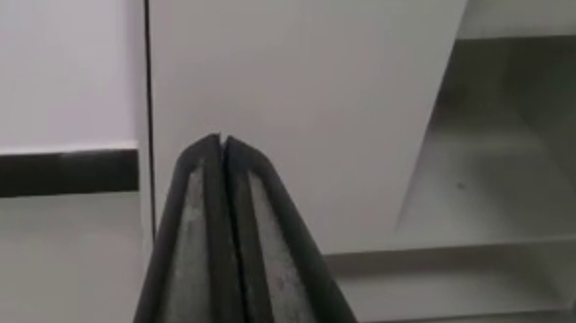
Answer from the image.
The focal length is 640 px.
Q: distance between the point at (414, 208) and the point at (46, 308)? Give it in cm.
38.1 cm

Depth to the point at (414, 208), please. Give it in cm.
63.1 cm

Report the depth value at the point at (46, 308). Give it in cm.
62.3 cm

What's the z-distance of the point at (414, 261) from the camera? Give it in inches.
28.3 in

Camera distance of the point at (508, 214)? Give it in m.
0.651 m

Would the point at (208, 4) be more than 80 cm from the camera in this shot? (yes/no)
No

